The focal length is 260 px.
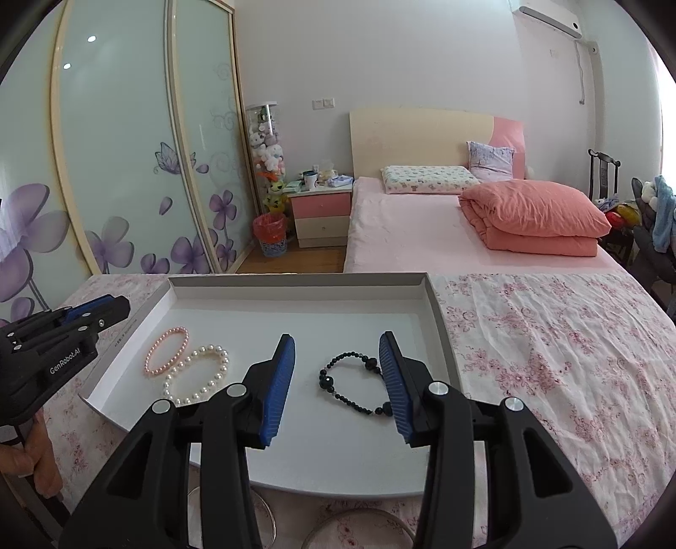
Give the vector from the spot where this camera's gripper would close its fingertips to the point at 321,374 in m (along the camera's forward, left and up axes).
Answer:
(0.071, 0.014, -0.045)

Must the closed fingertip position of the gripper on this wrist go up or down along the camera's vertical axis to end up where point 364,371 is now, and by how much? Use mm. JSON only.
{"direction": "down", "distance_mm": 44}

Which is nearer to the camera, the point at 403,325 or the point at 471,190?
the point at 403,325

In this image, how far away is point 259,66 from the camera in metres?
1.594

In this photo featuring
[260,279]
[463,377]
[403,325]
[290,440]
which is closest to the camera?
[290,440]

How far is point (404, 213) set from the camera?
1.318m

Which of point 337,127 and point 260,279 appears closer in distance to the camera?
point 260,279

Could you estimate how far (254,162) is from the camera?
1928 millimetres

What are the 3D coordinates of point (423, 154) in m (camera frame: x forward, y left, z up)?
(1.822, -0.681, 0.938)

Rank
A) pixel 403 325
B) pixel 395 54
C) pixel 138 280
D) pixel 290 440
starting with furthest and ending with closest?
pixel 395 54, pixel 138 280, pixel 403 325, pixel 290 440

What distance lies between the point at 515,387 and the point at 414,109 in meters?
2.073

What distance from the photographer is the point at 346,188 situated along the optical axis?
70.26 inches

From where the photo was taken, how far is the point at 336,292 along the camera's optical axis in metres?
0.282

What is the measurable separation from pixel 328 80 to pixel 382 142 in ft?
2.249

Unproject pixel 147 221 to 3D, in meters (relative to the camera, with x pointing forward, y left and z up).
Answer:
(1.020, 0.939, 0.257)

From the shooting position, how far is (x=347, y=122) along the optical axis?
1.823 metres

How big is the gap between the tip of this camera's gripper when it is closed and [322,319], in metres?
0.136

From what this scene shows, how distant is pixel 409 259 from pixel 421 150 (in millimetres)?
1308

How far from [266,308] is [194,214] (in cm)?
143.3

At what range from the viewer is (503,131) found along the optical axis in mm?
1596

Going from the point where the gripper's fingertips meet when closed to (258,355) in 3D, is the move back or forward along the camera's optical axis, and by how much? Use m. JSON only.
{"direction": "forward", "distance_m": 0.099}

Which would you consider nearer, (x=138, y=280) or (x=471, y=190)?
(x=138, y=280)

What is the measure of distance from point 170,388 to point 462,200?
1497 mm

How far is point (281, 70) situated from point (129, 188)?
1.549 metres

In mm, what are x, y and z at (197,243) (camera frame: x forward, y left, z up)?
(1451, 869, 193)

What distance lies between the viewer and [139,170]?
921mm

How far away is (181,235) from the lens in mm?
1294
